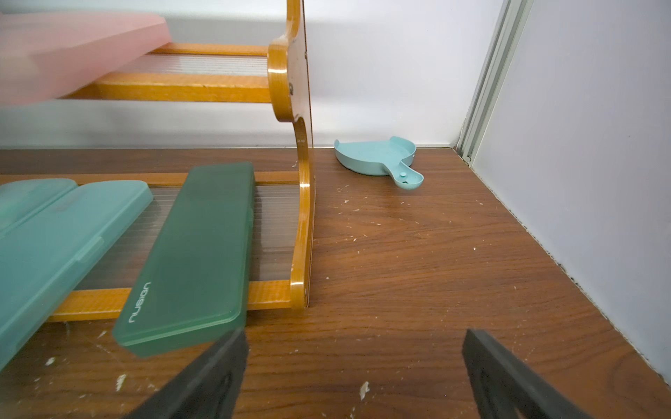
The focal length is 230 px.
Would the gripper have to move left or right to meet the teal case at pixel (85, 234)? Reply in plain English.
To reach the teal case at pixel (85, 234), the hand has to go left.
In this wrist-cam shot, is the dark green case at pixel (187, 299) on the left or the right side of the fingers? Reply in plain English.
To center on the dark green case at pixel (187, 299), the arm must translate left.
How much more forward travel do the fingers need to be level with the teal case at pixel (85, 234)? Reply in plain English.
To be level with the teal case at pixel (85, 234), the gripper must still advance 12.0 cm.
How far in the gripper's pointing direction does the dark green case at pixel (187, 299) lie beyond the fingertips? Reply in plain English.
In the pointing direction, the distance still to close between the jaws and the dark green case at pixel (187, 299) is 5.5 cm.
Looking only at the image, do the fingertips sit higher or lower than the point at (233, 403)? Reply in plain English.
The fingertips are higher in the image.
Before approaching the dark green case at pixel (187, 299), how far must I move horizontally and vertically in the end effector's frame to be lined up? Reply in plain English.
The in-plane displacement from the gripper axis to the dark green case at pixel (187, 299) amounts to 11.0 cm left and 3.5 cm down.
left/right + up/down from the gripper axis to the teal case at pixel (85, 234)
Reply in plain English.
The sideways and vertical offset from the gripper's axis to the teal case at pixel (85, 234) is 24.3 cm left and 2.8 cm down.
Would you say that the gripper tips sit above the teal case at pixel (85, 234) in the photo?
No.
